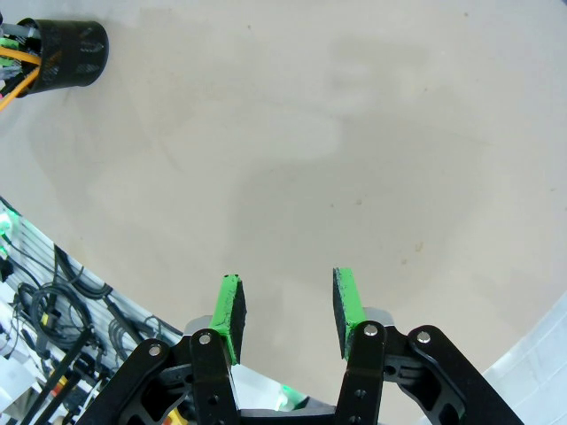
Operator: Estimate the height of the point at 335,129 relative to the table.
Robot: 0.0 cm
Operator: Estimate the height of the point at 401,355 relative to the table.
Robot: 21.9 cm
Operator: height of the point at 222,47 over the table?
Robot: 0.0 cm
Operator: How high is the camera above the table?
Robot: 29.2 cm
